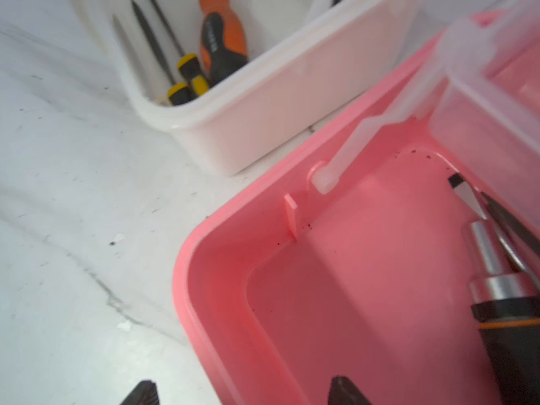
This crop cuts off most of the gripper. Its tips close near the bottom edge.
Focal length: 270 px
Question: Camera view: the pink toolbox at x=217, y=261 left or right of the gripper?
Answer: From what I can see, left.

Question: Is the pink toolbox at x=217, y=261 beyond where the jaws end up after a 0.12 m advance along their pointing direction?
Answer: Nope.

